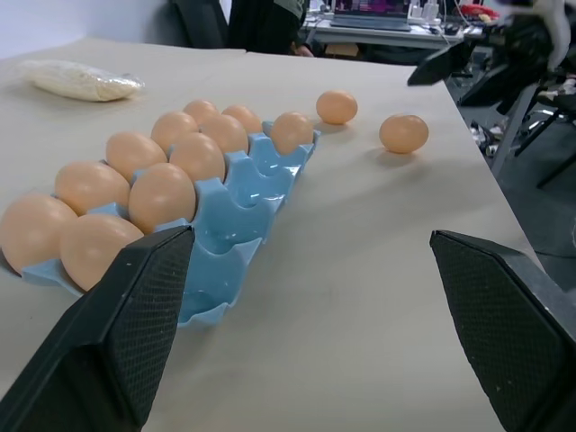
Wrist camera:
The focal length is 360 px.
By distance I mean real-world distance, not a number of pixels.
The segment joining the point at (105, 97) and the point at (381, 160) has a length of 36.9cm.
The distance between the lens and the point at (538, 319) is 6.1cm.
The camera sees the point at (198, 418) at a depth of 14.6cm.
